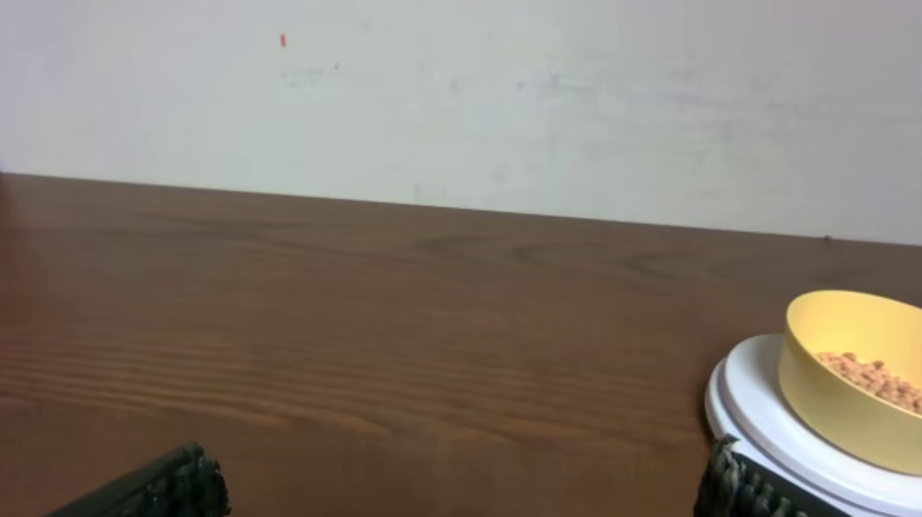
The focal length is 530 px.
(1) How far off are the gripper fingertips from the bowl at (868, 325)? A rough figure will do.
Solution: 0.35 metres.
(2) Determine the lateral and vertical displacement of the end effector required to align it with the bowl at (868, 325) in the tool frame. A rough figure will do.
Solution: Right: 0.25 metres / down: 0.09 metres.
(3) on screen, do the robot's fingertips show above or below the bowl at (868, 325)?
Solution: Below.
